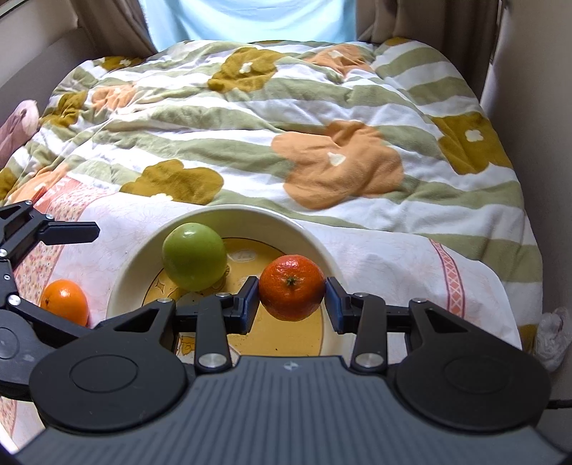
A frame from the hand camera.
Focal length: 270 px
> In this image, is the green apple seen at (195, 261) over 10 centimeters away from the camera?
Yes
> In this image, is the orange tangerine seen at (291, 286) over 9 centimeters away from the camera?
Yes
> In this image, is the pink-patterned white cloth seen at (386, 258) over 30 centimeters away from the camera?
No
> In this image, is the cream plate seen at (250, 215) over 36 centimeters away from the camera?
No
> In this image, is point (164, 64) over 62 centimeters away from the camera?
Yes
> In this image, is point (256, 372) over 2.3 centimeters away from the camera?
Yes
